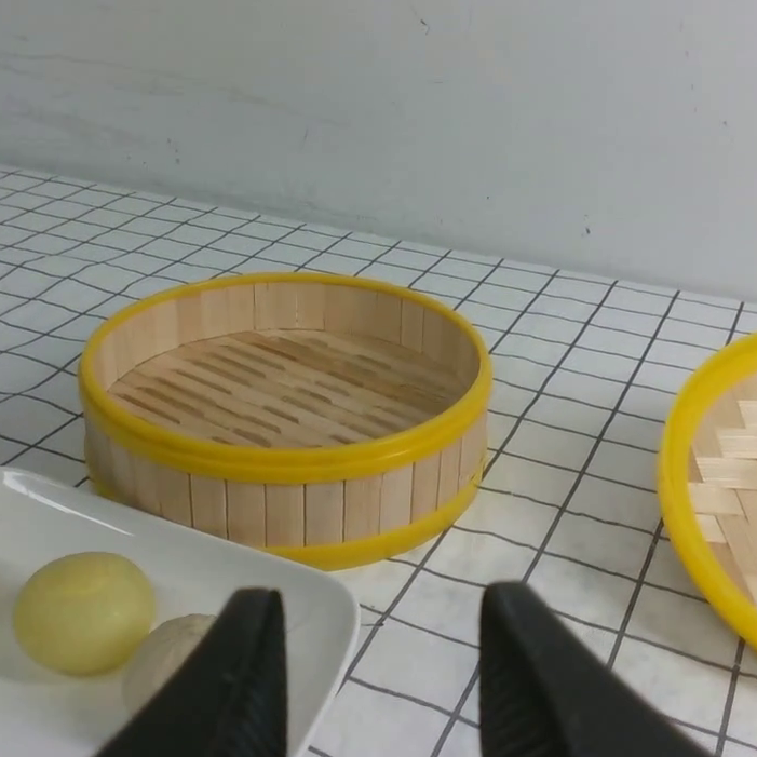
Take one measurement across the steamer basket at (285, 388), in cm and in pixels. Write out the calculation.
Physical size ≈ 20.6 cm
Opposite edges: (83, 400), (485, 435)
Apparent size = √((485 − 83)² + (435 − 400)²) = 404 px
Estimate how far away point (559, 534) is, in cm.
50.3
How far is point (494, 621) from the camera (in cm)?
10.5
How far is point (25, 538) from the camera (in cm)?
47.9
